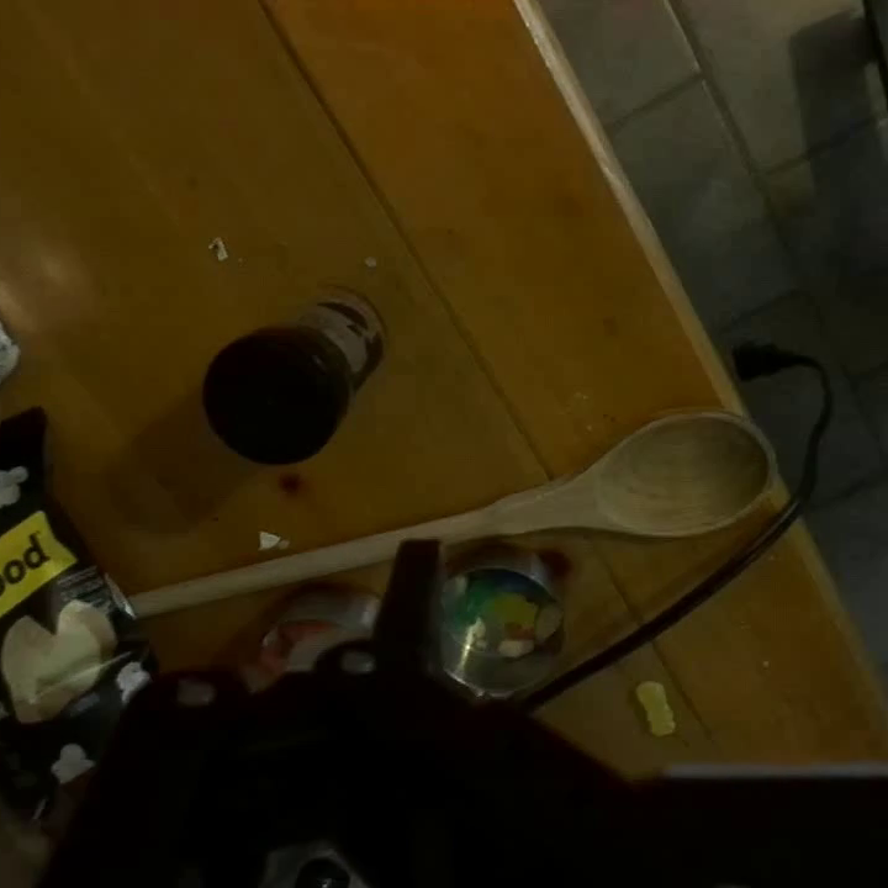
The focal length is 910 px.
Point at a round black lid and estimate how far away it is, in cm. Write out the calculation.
Pixel: (275, 386)
Edge pixels: (233, 342), (319, 449)
Apparent size = √((319 − 233)² + (449 − 342)²) = 137 px
True size ≈ 4.2 cm
Depth = focal length × true size ÷ apparent size = 910 × 4.2 ÷ 137 = 27.9 cm
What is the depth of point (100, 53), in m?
0.342
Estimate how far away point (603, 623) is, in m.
0.418
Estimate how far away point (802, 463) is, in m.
1.321
